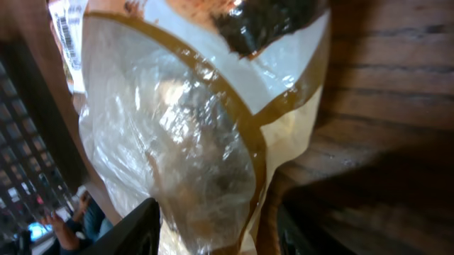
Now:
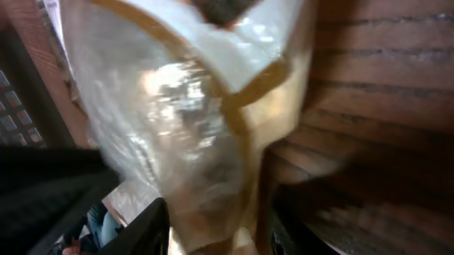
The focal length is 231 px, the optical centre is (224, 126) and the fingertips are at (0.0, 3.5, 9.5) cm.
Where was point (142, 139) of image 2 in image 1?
[154, 153]
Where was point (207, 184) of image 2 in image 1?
[217, 194]
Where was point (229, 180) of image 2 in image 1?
[240, 192]
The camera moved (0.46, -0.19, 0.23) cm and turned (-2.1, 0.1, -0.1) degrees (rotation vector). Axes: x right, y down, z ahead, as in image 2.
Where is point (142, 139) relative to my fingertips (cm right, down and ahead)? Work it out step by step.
Same point in image 1: (154, 153)
Lens distortion: small
Corrected for the turn = (154, 153) rotated by (2.1, -0.1, 0.1) degrees = (154, 144)
Disparity in x = 154 - 142 = 12 px
Pixels from centre = 154 - 224 = -70 px
Depth = (focal length * move right - pixels from centre * move ahead) / disparity = (231 * 0.46 - (-70) * 0.23) / 12 = (106.26 - (-16.1)) / 12 = 122.36 / 12 = 10.2 cm
Right of the camera = (x - centre x) * depth / focal length = (142 - 224) * 10.2 / 231 = -3.6 cm
Down from the camera = (y - centre y) * depth / focal length = (139 - 126) * 10.2 / 231 = 0.6 cm
Offset = (right, down, depth) - fingertips = (-3.6, 0.6, 10.2) - (0.0, 3.5, 9.5) = (-3.6, -2.9, 0.7) cm
Between the fingers? no
